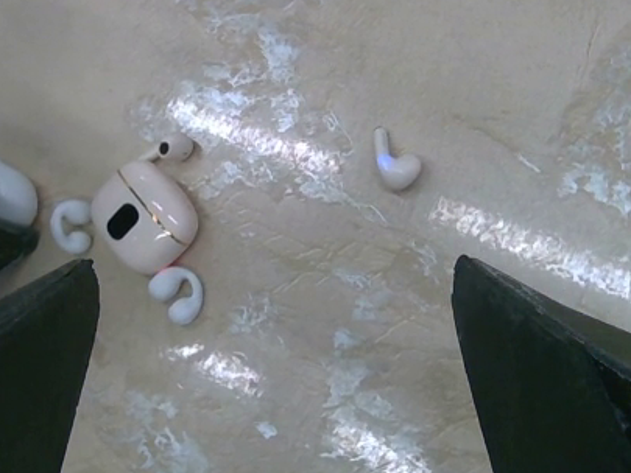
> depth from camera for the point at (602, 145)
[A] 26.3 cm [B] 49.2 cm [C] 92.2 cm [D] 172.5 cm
A
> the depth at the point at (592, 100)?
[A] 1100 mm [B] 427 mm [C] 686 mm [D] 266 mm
D
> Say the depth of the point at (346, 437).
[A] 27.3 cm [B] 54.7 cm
A
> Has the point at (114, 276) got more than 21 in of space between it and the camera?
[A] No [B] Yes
A
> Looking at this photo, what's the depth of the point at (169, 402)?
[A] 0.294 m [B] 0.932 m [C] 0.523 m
A
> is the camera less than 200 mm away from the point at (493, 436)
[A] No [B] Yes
B
